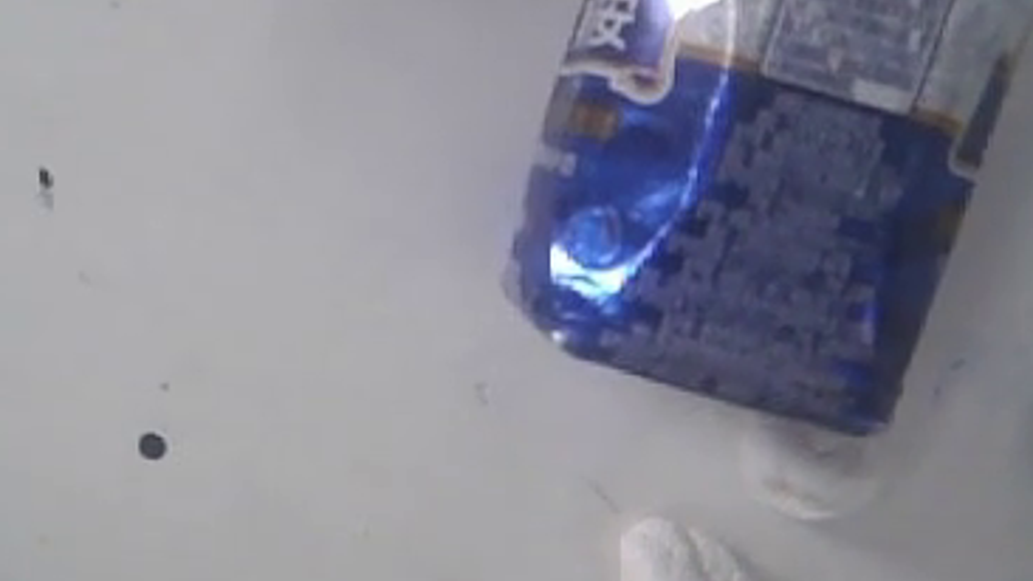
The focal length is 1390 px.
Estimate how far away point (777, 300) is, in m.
0.161
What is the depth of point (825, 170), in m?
0.158
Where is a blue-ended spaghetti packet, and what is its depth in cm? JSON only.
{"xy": [808, 9], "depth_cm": 15.4}
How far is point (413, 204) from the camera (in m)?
0.204
